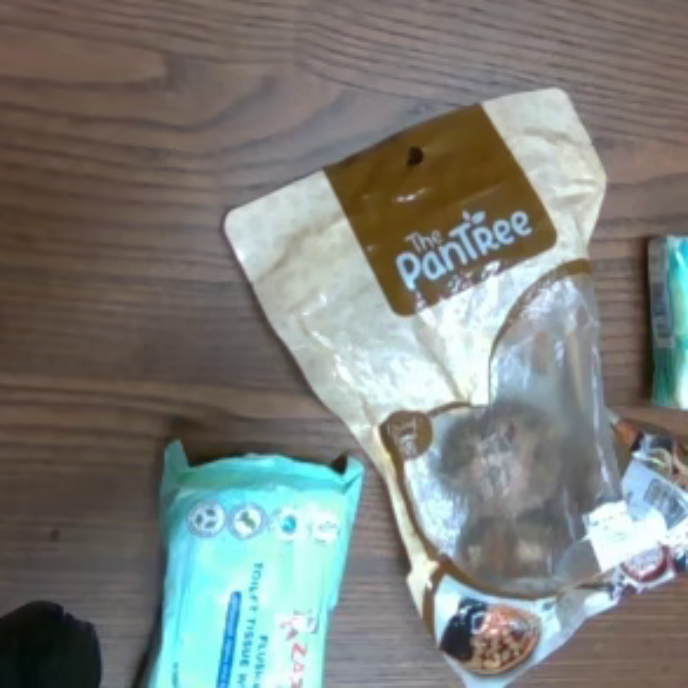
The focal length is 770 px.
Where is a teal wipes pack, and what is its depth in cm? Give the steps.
Pixel: (259, 510)
Opposite edges: (165, 599), (328, 622)
Apparent size = √((328 - 165)² + (622 - 599)²) = 165 px
Physical size ≈ 6.4 cm
Distance from the camera = focal length · physical size / apparent size = 770 · 6.4 / 165 = 29.9 cm
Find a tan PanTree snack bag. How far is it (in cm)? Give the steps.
Pixel: (414, 261)
Opposite edges: (386, 142), (601, 573)
Apparent size = √((601 - 386)² + (573 - 142)²) = 482 px
Physical size ≈ 19.1 cm
Distance from the camera = focal length · physical size / apparent size = 770 · 19.1 / 482 = 30.5 cm
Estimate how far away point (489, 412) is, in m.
0.310
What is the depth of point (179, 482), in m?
0.288
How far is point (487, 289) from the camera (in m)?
0.289
